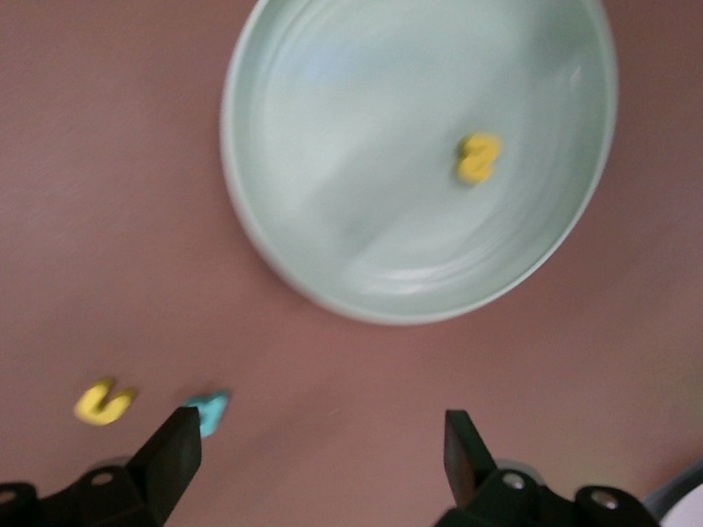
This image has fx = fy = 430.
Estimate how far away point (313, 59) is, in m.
0.207
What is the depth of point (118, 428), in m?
0.269
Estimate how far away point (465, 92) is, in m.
0.226
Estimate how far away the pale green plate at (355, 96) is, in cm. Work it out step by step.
True size ≈ 19.9 cm
Edge pixels: (224, 161), (604, 161)
Apparent size = 604 - 224 = 380 px
Depth = focal length · true size / apparent size = 430 · 19.9 / 380 = 22.5 cm
